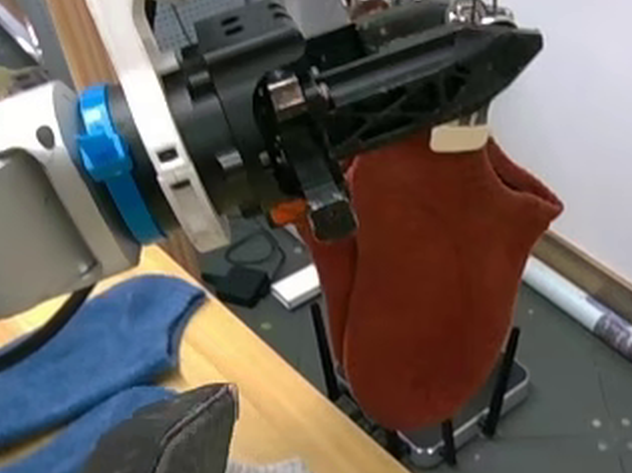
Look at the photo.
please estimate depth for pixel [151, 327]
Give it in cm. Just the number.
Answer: 50.3
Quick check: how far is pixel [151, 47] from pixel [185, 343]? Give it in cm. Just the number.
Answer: 28.7
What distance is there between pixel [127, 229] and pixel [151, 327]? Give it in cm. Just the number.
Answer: 25.3
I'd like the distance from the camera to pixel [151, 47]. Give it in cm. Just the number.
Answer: 24.3
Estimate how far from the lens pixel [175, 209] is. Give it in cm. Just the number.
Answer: 25.2
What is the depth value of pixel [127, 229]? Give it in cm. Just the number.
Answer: 26.2
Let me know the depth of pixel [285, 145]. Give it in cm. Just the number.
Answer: 24.3
